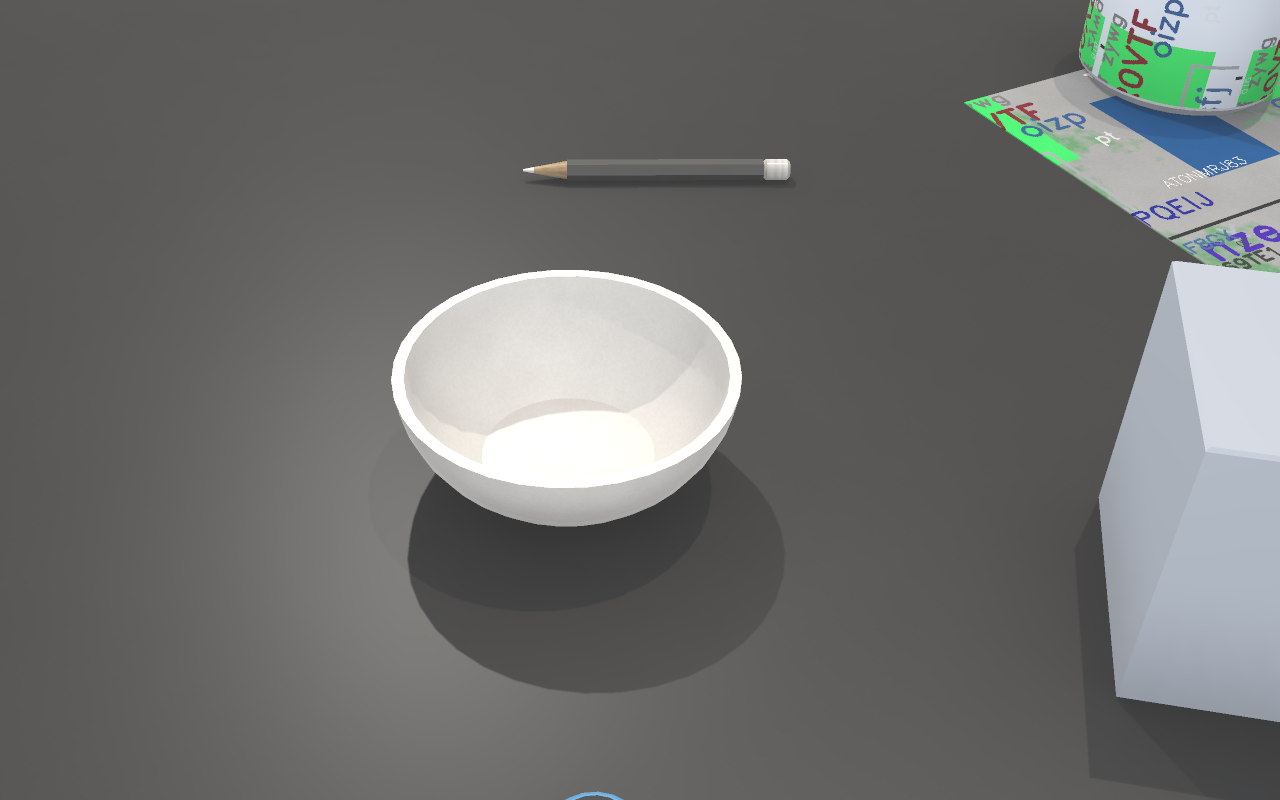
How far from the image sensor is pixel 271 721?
0.31 metres

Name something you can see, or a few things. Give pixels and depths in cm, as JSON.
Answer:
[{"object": "bowl", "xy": [566, 394], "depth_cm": 39.5}]

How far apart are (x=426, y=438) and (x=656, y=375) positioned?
0.08 metres

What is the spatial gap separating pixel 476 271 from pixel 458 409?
0.262 feet

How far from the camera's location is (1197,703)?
321 millimetres

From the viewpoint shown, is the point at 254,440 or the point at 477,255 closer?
the point at 254,440

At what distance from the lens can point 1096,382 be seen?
0.41 m

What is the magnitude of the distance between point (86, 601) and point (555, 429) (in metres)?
0.12

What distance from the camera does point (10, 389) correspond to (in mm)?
399

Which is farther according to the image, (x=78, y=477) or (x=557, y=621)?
(x=78, y=477)

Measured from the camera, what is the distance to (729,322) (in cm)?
43.1

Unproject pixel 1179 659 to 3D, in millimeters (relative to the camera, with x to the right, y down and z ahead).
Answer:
(117, 56, 313)

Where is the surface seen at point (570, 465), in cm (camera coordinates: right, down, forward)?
(-1.8, 1.7, 37.4)

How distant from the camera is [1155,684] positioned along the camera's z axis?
31.9 cm

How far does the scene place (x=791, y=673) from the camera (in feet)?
1.08

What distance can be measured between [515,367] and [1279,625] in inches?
7.84

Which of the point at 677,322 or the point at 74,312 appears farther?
the point at 74,312

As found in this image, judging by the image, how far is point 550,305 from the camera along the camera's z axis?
0.40 meters
